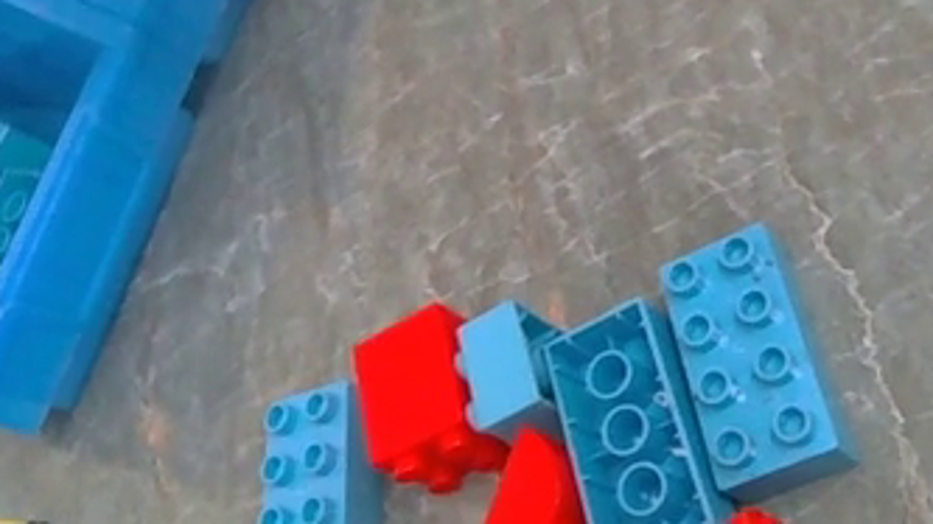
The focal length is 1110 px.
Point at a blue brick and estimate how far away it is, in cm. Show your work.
Position in the image: (769, 410)
Edges: (706, 248), (792, 485)
Size in pixels = √((792 − 706)² + (485 − 248)²) = 252 px
Real size ≈ 6.5 cm
Depth = focal length × real size / size in pixels = 1110 × 6.5 / 252 = 28.6 cm
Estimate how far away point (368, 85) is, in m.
0.422
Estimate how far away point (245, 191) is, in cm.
43.1
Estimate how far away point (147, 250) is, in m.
0.444
